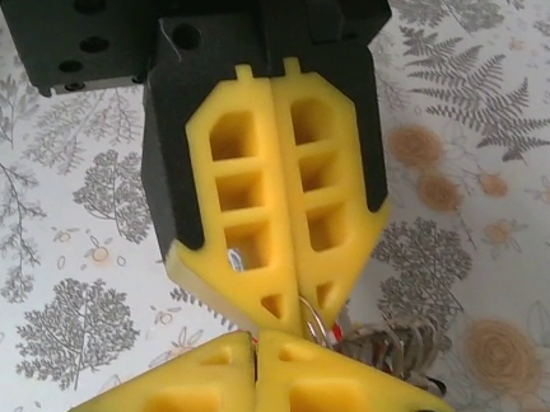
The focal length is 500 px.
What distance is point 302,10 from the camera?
0.363ft

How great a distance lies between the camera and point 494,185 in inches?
13.46

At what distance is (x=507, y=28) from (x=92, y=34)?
432mm

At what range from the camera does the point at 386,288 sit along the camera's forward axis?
0.294 meters

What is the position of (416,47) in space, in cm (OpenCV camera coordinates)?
(12.0, -13.4, 41.8)

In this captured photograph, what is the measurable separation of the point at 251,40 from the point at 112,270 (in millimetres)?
212

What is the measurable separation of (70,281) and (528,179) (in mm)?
303

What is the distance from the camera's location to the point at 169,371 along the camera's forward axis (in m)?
0.076

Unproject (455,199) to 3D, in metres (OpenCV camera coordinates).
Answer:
(0.118, -0.005, 0.333)

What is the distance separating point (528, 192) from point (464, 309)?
10.5cm

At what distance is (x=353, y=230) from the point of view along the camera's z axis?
11.7cm

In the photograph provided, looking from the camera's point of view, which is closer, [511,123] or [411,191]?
[411,191]

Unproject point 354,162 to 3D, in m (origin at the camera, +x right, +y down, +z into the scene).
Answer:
(0.018, -0.010, 0.116)

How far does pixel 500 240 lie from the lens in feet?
1.042

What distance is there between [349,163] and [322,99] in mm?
16

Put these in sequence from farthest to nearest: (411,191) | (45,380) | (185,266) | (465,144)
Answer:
1. (465,144)
2. (411,191)
3. (45,380)
4. (185,266)

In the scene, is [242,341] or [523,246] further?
[523,246]

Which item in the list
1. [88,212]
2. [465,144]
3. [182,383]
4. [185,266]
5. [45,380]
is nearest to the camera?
[182,383]

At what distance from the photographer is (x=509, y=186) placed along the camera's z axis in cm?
34.2

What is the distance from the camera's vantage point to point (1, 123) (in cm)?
34.1

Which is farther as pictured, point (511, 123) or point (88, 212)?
point (511, 123)

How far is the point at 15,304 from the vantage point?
271 mm

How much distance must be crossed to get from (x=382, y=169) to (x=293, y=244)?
0.093ft
